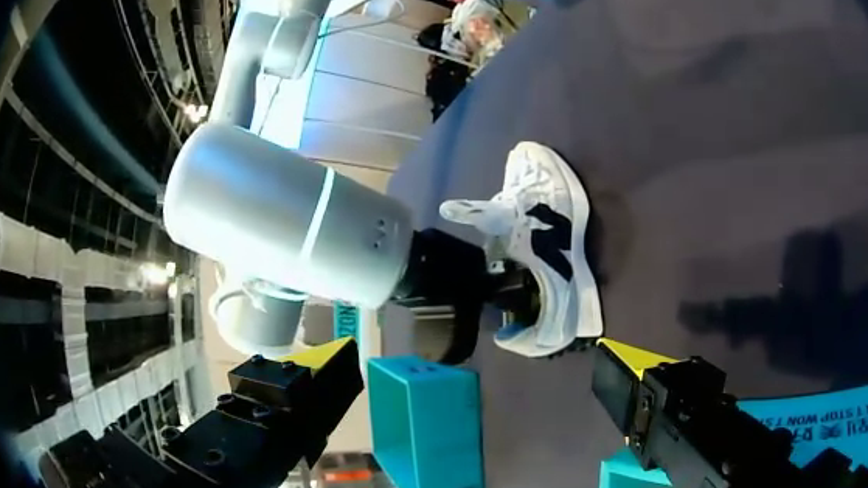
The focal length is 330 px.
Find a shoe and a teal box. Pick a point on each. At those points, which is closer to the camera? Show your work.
Shoe: pixel (533, 221), depth ~ 36.6 cm
Teal box: pixel (423, 400), depth ~ 50.9 cm
Depths: 36.6 < 50.9
Answer: shoe
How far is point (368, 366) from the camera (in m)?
0.80
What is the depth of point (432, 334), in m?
0.28
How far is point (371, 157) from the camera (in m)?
2.41
